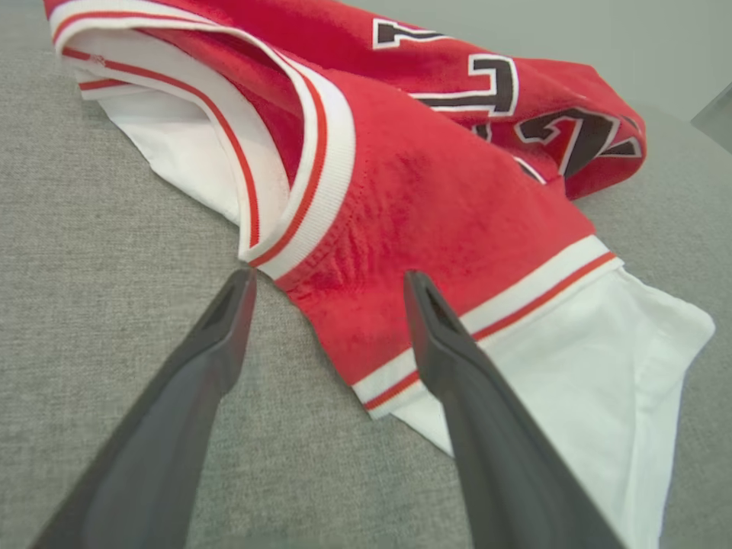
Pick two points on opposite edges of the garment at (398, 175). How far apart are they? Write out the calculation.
Physical span ≈ 13.7 cm
Opposite edges: (318, 336), (465, 42)
Apparent span = √((465 − 318)² + (336 − 42)²) = 329 px
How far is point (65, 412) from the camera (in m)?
0.114
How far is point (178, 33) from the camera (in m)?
0.152
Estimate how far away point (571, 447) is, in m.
0.132
